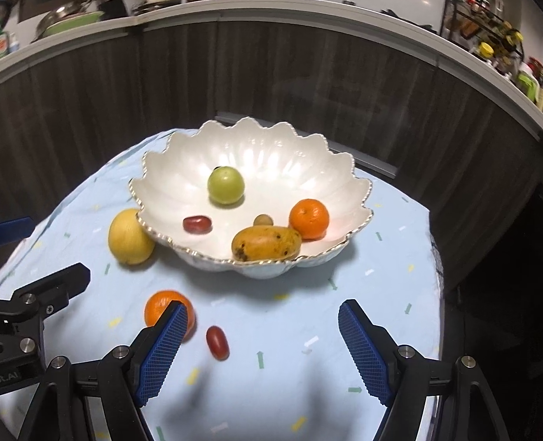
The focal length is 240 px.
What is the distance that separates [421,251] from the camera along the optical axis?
286 millimetres

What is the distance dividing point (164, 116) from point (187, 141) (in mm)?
629

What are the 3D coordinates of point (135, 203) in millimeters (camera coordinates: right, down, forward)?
(-189, -26, 295)

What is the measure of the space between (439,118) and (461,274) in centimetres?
52.6

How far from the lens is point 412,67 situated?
1.326ft

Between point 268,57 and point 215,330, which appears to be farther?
point 268,57

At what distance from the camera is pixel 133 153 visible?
0.385 m

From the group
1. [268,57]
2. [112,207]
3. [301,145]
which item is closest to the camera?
[112,207]

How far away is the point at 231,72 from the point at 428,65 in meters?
0.535

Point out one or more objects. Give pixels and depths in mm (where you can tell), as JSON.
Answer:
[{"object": "red grape", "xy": [217, 342], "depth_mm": 177}, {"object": "white scalloped bowl", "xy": [166, 164], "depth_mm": 301}, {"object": "green apple", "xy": [226, 185], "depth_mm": 285}, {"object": "small brown fruit", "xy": [262, 220]}, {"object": "mango", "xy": [266, 243], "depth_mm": 220}, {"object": "large yellow fruit", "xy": [131, 242], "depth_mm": 207}]

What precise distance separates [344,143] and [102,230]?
0.596m

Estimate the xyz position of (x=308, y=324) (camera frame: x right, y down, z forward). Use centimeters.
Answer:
(3.6, 9.8, 21.0)

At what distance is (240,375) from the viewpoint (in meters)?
0.169

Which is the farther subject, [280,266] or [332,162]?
[332,162]

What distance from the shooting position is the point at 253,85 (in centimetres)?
61.2

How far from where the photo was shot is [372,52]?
0.429 m

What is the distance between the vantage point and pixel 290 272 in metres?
0.253

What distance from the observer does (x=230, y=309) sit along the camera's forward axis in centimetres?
21.5
